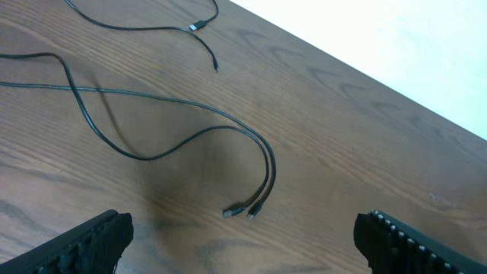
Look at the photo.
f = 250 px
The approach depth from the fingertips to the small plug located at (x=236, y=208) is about 8.8 inches.
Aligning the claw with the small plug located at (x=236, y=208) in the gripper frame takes 0.5 inches left and 7.7 inches down.
